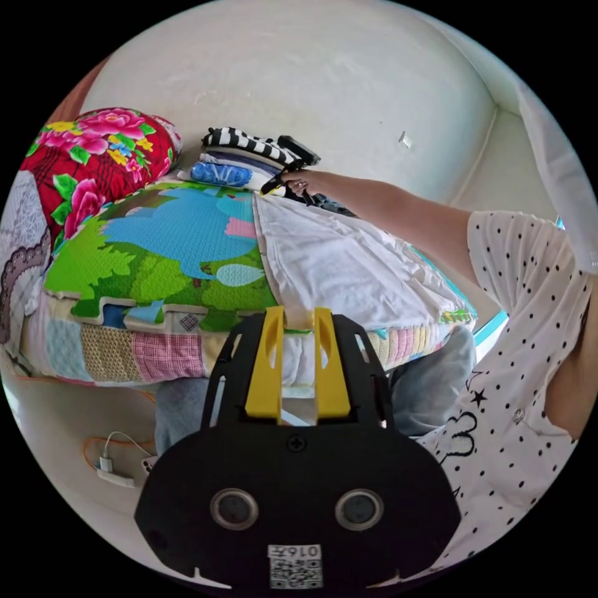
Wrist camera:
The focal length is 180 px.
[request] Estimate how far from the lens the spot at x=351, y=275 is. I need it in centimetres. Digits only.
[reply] 38
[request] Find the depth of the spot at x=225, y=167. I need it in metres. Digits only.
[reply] 0.56
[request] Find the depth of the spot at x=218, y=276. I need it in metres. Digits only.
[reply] 0.23
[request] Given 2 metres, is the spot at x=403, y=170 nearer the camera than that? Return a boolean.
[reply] True
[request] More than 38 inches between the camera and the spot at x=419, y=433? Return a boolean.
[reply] False
